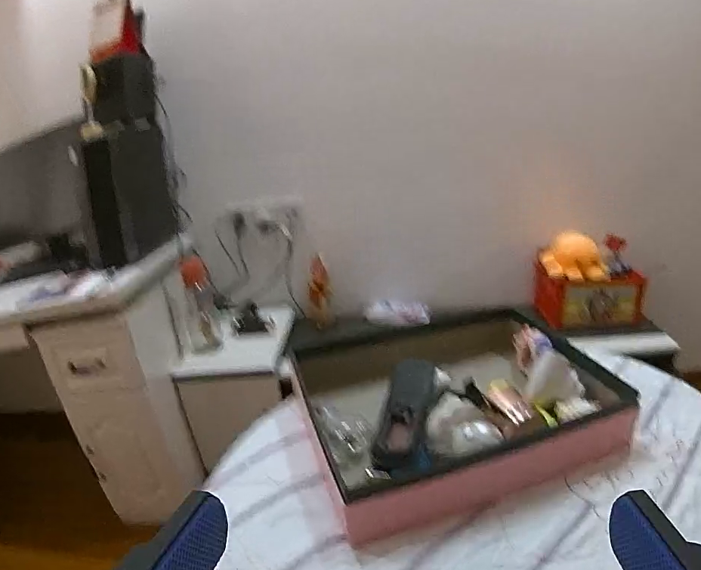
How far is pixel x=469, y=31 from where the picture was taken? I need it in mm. Around 1172 millimetres
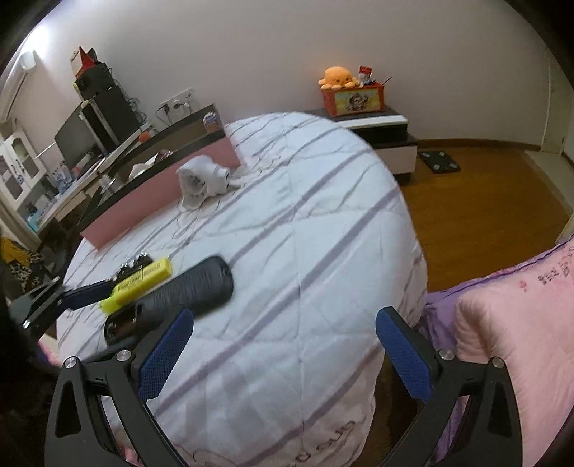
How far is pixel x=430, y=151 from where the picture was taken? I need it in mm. Around 1182 millimetres
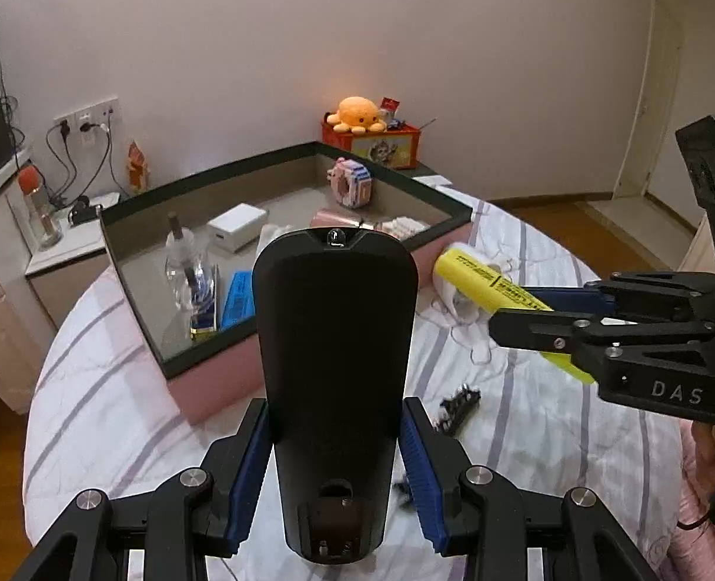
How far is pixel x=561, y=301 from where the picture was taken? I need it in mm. Around 168 millimetres
